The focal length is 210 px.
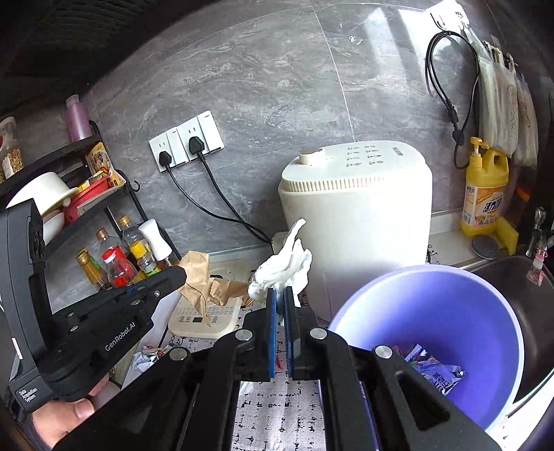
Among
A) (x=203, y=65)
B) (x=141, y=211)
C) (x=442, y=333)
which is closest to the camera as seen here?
(x=442, y=333)

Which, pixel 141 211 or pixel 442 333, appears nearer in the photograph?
pixel 442 333

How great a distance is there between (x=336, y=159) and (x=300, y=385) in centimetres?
32.9

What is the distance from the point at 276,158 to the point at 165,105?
0.281m

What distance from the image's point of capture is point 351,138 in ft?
1.209

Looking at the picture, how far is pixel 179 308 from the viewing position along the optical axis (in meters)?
0.445

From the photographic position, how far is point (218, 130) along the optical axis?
0.387m

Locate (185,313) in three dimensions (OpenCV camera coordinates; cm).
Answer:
(-20.5, 16.8, 42.8)

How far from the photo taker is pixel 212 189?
0.462 m

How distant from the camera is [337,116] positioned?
34.8 centimetres

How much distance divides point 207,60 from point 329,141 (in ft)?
0.994

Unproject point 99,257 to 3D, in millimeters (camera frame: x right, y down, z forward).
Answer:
(-523, 58, 466)

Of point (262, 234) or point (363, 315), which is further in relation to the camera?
point (262, 234)

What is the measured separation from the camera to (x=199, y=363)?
64 mm

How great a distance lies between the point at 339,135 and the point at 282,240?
234 mm

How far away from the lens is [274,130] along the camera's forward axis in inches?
14.91

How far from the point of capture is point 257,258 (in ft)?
1.742

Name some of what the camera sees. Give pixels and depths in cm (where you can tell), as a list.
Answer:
- purple basin [485, 312]
- sink [519, 288]
- crumpled white tissue [287, 263]: 14.5 cm
- yellow detergent bottle [485, 191]
